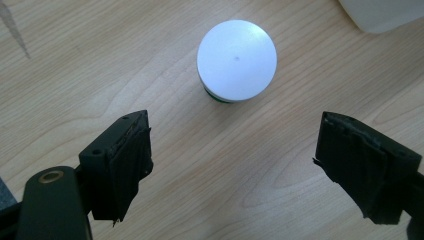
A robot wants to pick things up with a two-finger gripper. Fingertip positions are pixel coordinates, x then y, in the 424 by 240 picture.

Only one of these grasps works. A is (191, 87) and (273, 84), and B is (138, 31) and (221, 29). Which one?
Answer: A

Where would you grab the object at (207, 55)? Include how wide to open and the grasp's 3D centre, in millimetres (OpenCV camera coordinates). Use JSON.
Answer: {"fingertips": [[186, 50], [275, 93]], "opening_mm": 62, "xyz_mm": [12, -30, 137]}

